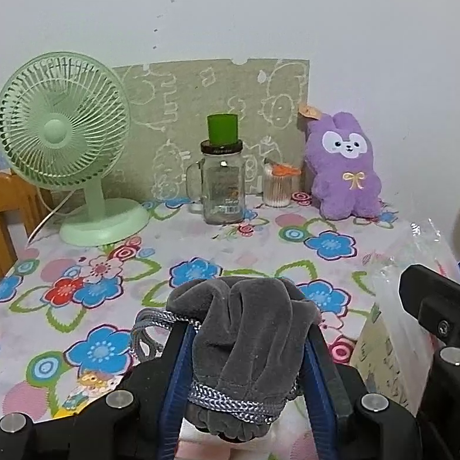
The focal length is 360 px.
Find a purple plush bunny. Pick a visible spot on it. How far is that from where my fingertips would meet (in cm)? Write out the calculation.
Where the fingertips would meet: at (243, 332), depth ≈ 13.1 cm
Purple plush bunny: at (343, 166), depth ≈ 62.1 cm
Forward = object depth − fingertip depth = 62.1 − 13.1 = 49.0 cm
Right of the fingertips ≈ 17.8 cm
Down from the fingertips ≈ -16.3 cm
Total distance = √(forward² + right² + down²) = √(49.0² + 17.8² + (-16.3)²) = 54.6 cm
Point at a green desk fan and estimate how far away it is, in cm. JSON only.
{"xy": [64, 140], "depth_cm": 44.4}
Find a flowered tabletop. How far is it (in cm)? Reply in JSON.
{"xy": [123, 275], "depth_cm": 49.4}
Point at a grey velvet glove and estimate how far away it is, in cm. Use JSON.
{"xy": [249, 333], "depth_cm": 10.8}
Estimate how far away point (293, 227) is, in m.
0.613
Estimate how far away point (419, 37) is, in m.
0.625
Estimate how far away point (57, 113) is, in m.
0.423
